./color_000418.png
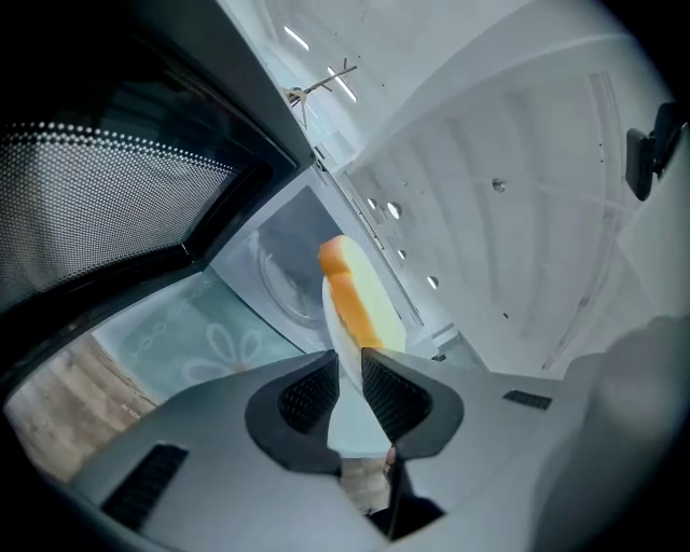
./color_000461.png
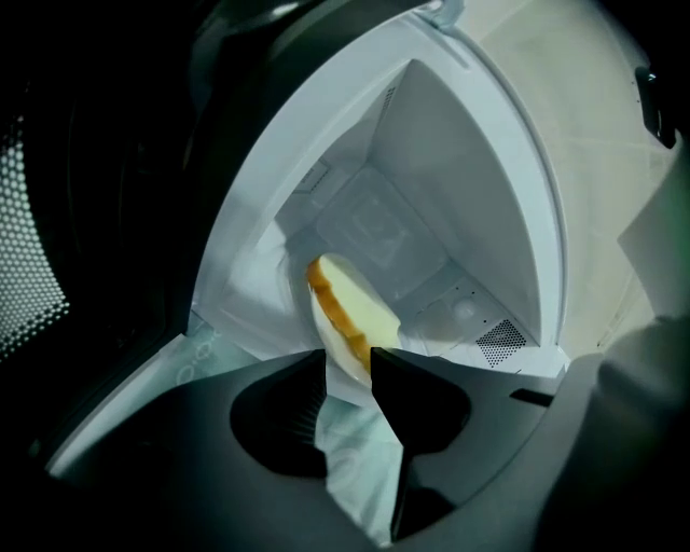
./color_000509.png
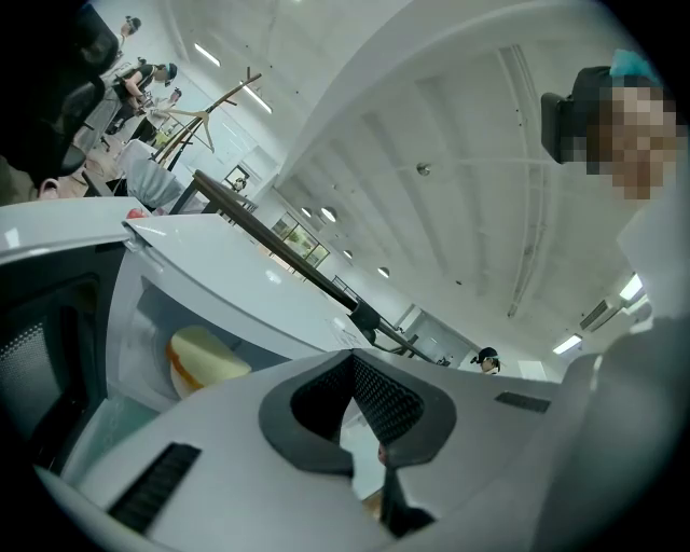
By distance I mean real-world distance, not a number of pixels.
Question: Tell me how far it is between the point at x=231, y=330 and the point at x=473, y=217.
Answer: As the crow flies, the point at x=231, y=330 to the point at x=473, y=217 is 3.30 m.

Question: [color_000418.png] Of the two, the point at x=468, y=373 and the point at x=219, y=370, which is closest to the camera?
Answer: Depth-wise, of the point at x=468, y=373 and the point at x=219, y=370, the nearer is the point at x=468, y=373.

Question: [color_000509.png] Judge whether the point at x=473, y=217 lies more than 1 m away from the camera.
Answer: Yep.

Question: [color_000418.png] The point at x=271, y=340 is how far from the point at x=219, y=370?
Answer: The distance of the point at x=219, y=370 from the point at x=271, y=340 is about 0.12 m.

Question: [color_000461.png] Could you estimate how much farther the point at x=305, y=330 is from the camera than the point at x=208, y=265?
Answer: How much farther the point at x=305, y=330 is than the point at x=208, y=265 from the camera: 0.06 m.

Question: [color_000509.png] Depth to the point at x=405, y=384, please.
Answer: Relative to the camera, the point at x=405, y=384 sits at a depth of 0.07 m.

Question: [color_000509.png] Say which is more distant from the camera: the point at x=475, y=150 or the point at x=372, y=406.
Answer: Given the point at x=475, y=150 and the point at x=372, y=406, the farther one from the lens is the point at x=475, y=150.

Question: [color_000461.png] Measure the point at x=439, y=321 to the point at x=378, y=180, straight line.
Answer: In the real scene, the point at x=439, y=321 and the point at x=378, y=180 are separated by 0.29 m, point to point.

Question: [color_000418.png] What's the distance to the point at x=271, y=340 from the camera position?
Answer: The range from the camera to the point at x=271, y=340 is 0.28 m.

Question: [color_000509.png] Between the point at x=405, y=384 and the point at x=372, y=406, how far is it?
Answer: The distance separating the point at x=372, y=406 and the point at x=405, y=384 is roughly 0.04 m.

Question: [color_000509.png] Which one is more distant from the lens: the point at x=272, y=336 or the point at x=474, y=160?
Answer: Of the point at x=272, y=336 and the point at x=474, y=160, the one with the larger depth is the point at x=474, y=160.

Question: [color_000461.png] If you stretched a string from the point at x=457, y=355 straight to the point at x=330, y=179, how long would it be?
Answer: Measured in 3D, the distance from the point at x=457, y=355 to the point at x=330, y=179 is 0.35 m.

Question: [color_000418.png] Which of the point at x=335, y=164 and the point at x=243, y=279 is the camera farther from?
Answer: Depth comparison of the point at x=335, y=164 and the point at x=243, y=279: the farther is the point at x=335, y=164.

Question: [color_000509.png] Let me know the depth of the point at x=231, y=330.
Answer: The point at x=231, y=330 has a depth from the camera of 0.13 m.

